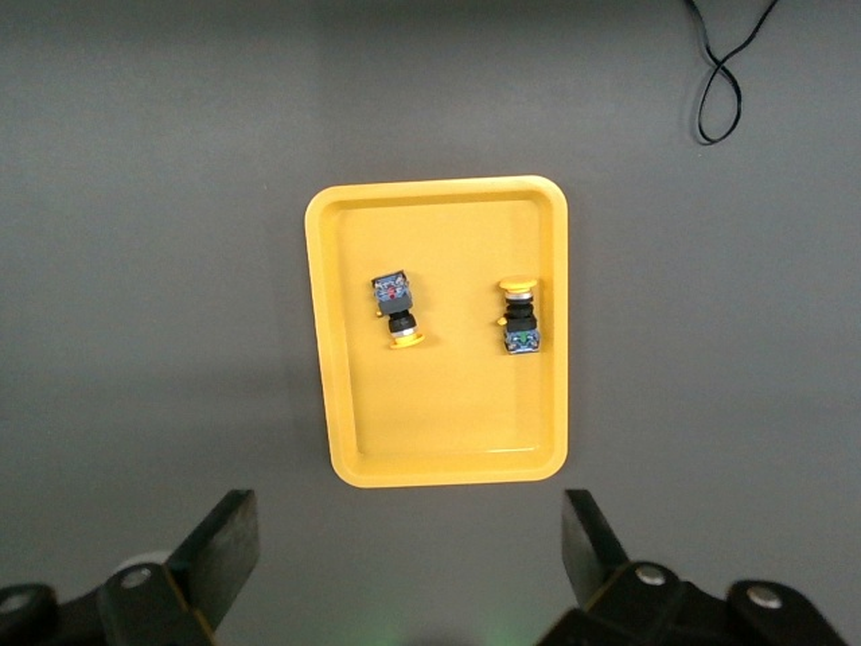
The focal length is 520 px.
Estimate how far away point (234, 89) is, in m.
0.527
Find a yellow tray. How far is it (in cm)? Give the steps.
Location: (452, 409)
Edges: (434, 180), (448, 483)
Span in the image = √((448 − 434)² + (483 − 180)²) = 303 px
Real span ≈ 33.3 cm
Distance from the camera = focal length × real span ÷ span in the image = 520 × 33.3 ÷ 303 = 57.1 cm
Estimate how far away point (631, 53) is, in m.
0.511
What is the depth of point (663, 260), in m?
0.555
